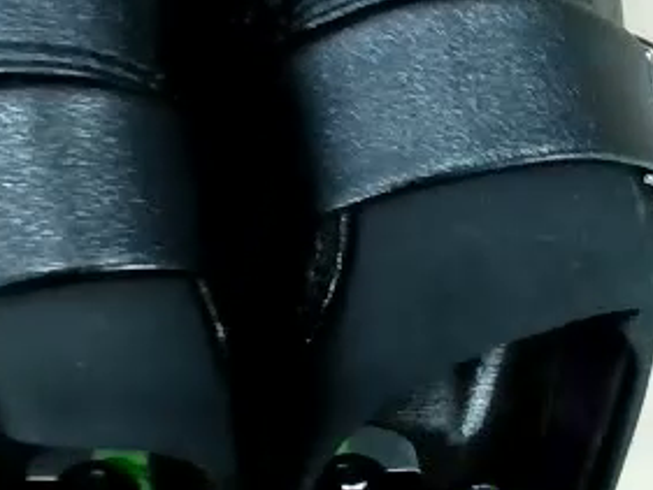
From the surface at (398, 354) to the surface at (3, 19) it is 2.4 in.
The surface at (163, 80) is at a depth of 4.0 in.
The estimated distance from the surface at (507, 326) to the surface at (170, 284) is 1.6 in.
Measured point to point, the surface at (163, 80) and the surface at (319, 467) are 2.0 in apart.
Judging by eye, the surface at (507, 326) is 3.9 in from the camera.
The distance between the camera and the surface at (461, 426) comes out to 5.0 in.
